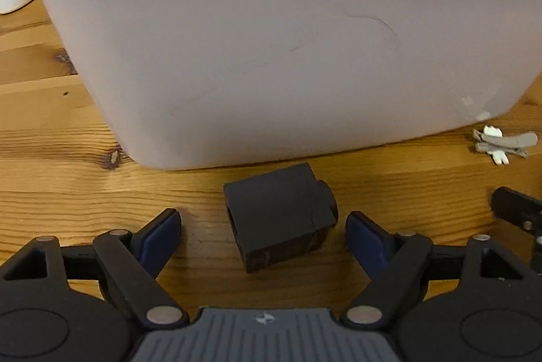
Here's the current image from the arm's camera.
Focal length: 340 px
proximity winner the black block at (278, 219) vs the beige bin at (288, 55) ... The beige bin
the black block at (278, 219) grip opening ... 4.4 centimetres
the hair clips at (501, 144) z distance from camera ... 18.6 centimetres
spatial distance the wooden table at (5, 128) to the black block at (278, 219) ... 19.9 centimetres
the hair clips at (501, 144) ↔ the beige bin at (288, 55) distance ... 17.1 centimetres
